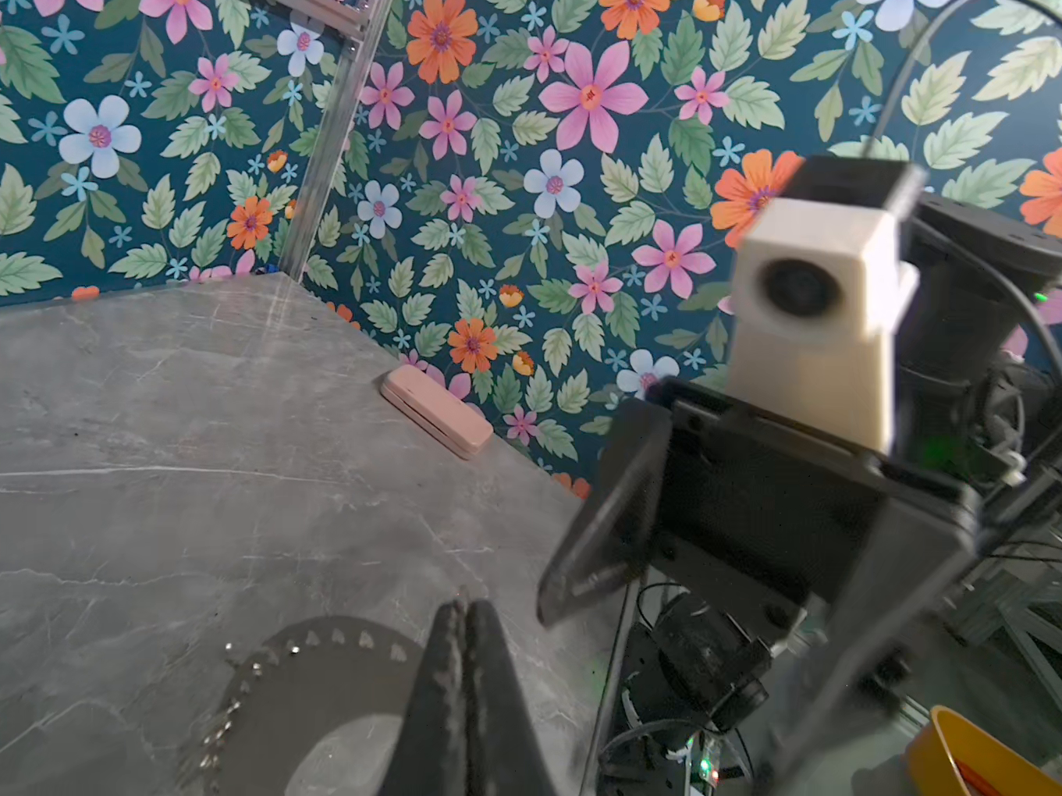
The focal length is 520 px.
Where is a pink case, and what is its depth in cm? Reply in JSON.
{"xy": [435, 412], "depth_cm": 71.8}
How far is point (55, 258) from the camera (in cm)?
61.5
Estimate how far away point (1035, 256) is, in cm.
18.3
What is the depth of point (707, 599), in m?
0.197
